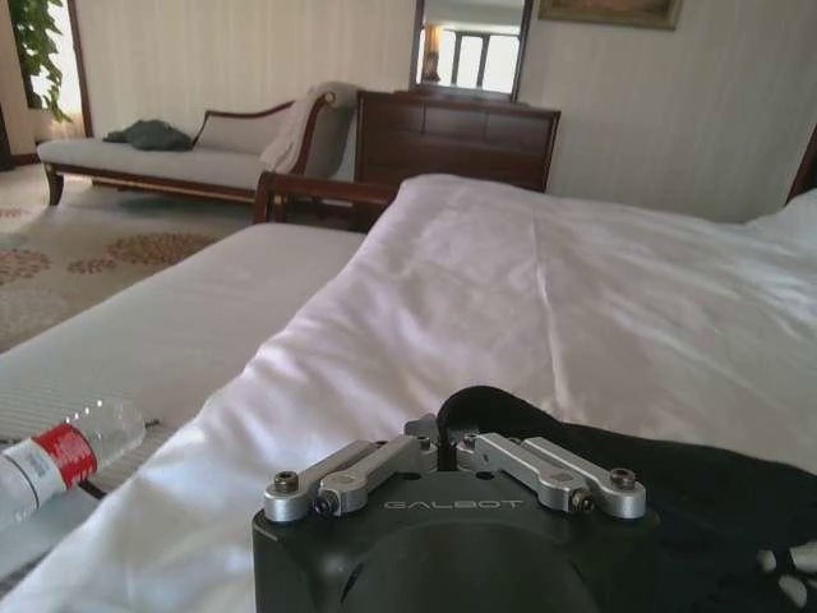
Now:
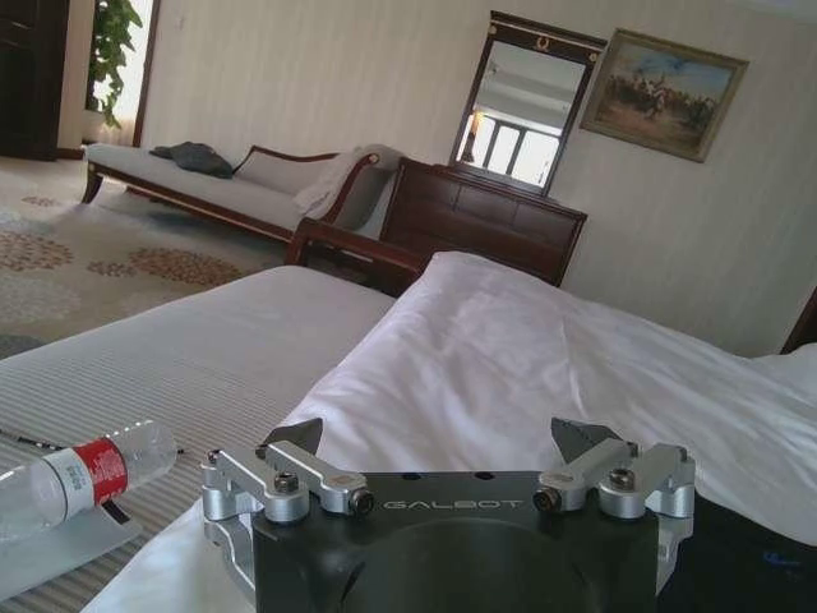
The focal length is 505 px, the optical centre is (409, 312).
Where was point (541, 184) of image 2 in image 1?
[510, 90]
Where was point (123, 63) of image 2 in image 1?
[54, 50]
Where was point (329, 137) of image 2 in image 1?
[282, 85]
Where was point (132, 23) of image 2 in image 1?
[51, 4]
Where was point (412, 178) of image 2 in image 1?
[374, 110]
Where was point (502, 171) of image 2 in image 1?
[471, 85]
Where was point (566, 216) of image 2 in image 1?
[538, 117]
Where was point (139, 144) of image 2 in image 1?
[92, 134]
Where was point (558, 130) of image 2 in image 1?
[517, 28]
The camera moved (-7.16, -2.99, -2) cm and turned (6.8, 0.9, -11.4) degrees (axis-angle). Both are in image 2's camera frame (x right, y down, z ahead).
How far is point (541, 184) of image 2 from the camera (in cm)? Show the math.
Same point in image 1: (510, 90)
Lens distortion: small
With the camera's turn undone = (510, 90) rotated by (-6.8, -0.9, 11.4) degrees = (532, 181)
Shift in x = 532 - 541 = -9 px, too small to triangulate
Estimated depth ≈ 331.5 cm
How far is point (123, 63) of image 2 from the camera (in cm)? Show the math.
Same point in image 1: (54, 50)
Lens distortion: small
With the camera's turn undone = (54, 50) rotated by (-6.8, -0.9, 11.4) degrees = (114, 58)
Shift in x = 114 - 123 = -9 px, too small to triangulate
Estimated depth ≈ 421.2 cm
